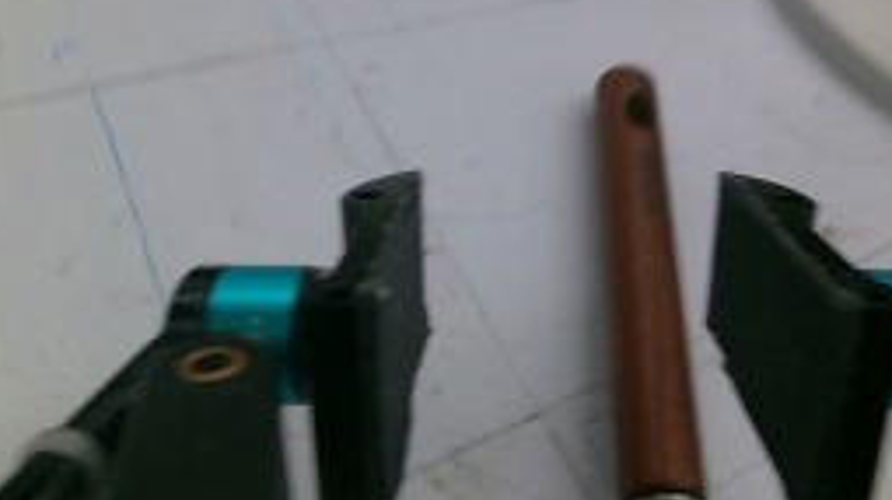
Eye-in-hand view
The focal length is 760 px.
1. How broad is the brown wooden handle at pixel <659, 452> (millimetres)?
About 15 millimeters.
